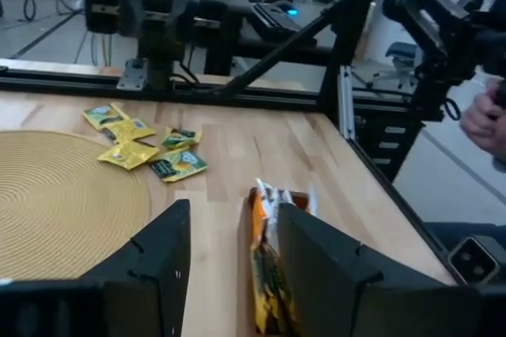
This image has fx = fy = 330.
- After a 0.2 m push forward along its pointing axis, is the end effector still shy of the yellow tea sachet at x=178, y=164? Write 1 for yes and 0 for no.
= 1
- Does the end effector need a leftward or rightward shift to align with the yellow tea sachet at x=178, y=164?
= left
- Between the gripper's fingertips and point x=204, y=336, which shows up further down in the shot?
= point x=204, y=336
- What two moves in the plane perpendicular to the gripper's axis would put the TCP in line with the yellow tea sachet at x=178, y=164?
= 0.057 m to the left, 0.119 m down
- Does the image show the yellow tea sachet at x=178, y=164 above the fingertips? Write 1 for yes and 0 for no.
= 1
